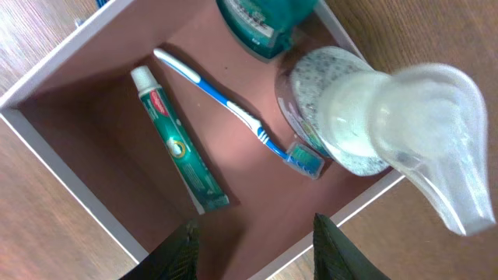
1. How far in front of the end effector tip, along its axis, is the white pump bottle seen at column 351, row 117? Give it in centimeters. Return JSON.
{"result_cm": 3.6}
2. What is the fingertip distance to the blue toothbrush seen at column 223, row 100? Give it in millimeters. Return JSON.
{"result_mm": 157}
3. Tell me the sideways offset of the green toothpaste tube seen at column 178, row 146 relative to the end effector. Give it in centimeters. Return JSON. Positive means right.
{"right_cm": -6.2}
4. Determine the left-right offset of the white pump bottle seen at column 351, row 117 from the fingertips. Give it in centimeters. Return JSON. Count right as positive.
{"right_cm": 4.7}
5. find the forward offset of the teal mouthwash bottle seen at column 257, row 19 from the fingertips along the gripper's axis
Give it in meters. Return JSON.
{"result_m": 0.082}
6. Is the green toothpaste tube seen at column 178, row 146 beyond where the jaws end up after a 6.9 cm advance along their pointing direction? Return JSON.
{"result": true}
